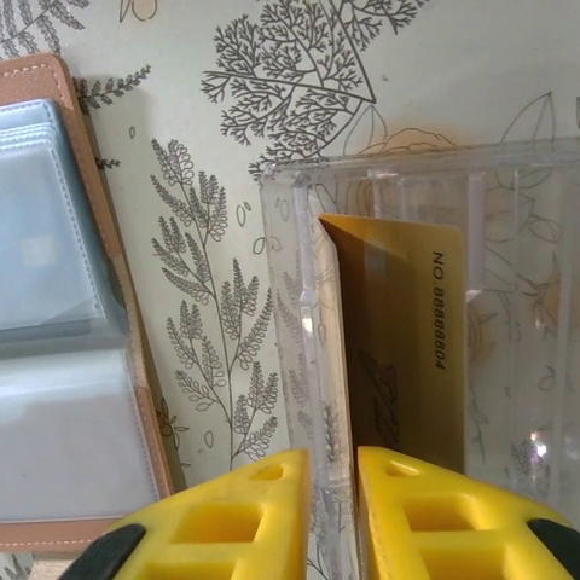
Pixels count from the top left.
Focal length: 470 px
- In the wrist view, how should the gripper be shifted to sit in line with the bluish card @ 29,236?
- Left: 8.6 centimetres and up: 2.9 centimetres
- In the wrist view, how should the gripper be shifted to sit in line with the orange-gold card @ 404,338?
- Right: 1.5 centimetres and up: 2.0 centimetres
- What's the camera depth reading for the orange-gold card @ 404,338?
- 9.9 centimetres
- In the approach direction, what's the distance between the fingertips and the bluish card @ 29,236?
- 5.9 centimetres
